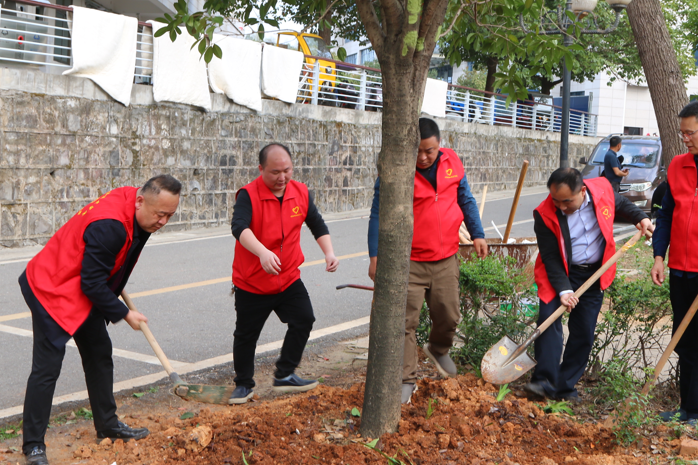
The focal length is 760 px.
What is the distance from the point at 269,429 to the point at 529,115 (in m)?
26.3

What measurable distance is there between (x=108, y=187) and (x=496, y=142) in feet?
50.2

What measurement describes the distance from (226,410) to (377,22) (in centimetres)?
240

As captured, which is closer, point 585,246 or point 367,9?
point 367,9

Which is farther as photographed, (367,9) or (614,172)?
(614,172)

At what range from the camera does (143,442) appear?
395cm

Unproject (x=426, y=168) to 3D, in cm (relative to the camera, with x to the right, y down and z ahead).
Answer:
(48, -40, 471)

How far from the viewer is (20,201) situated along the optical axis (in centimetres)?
1088

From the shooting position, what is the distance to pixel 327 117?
1706 cm

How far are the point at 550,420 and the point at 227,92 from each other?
1125cm

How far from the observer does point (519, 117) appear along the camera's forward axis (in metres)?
27.8

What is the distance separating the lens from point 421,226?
187 inches

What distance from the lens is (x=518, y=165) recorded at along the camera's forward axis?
86.5 ft

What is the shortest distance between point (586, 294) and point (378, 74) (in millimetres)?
16324

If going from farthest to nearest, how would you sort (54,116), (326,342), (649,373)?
(54,116)
(326,342)
(649,373)

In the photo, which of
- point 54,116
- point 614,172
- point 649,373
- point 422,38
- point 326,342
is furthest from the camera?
point 614,172

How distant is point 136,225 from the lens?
3950mm

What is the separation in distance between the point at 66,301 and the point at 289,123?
1237 centimetres

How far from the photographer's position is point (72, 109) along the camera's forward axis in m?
11.5

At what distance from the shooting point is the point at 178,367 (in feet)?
18.5

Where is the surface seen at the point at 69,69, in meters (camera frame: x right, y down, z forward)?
(-4.29, -2.51, 11.59)

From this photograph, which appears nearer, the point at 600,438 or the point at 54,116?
the point at 600,438

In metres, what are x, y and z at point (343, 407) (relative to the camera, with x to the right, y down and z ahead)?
(-0.03, 1.00, 4.34)
